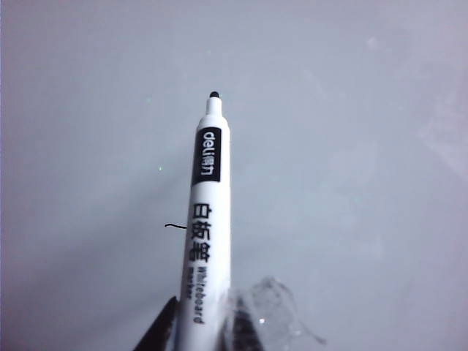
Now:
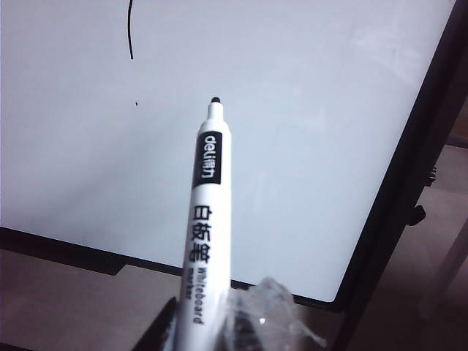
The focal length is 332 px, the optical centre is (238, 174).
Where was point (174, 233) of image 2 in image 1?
out of view
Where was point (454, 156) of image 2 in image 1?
out of view
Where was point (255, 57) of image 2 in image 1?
[314, 297]
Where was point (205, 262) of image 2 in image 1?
moved
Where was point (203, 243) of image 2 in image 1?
moved
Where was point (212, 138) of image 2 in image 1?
moved
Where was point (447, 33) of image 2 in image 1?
out of view
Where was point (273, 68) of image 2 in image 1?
[333, 308]
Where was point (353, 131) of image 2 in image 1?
out of view
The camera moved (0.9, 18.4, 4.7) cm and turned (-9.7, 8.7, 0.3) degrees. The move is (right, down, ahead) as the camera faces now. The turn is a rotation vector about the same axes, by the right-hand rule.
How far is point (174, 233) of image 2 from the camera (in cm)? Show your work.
Match in image 1: out of view, so can't triangulate
Depth by eye ≈ 46.1 cm
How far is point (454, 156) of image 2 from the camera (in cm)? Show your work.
Match in image 1: out of view, so can't triangulate
Depth by eye ≈ 282.7 cm
